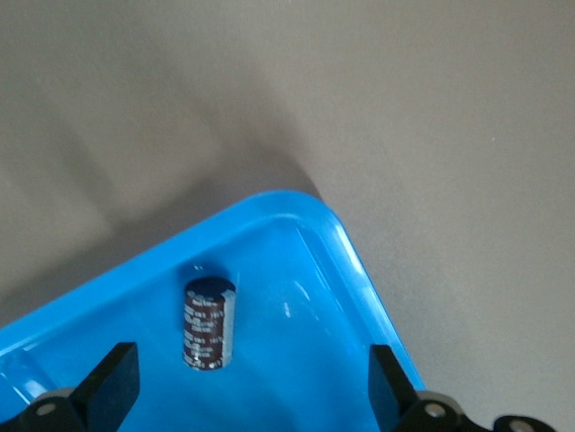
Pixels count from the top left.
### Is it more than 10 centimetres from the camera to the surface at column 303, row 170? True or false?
True.

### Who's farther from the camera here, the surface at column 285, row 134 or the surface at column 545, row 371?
The surface at column 545, row 371.

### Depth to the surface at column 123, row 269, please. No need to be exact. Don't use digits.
Nineteen centimetres.

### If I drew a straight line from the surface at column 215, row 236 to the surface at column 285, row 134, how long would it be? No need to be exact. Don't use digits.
Seven centimetres.

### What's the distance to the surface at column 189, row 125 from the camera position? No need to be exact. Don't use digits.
Twenty-one centimetres.

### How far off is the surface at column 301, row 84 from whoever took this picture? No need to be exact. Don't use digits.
Twenty-one centimetres.

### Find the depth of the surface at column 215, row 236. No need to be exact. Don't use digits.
Nineteen centimetres.

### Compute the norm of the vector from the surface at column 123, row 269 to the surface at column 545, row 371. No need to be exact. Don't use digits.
Twenty-eight centimetres.

